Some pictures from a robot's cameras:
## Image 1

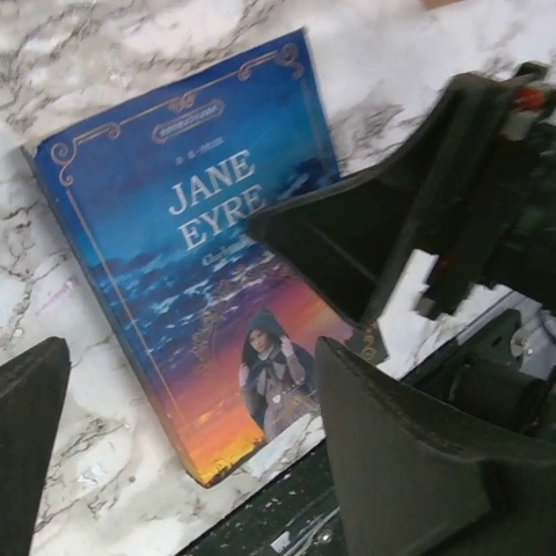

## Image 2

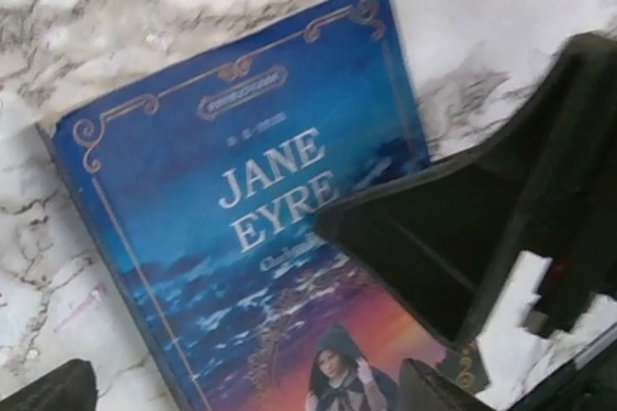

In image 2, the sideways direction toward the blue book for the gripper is left.
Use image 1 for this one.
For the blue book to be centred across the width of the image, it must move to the right.
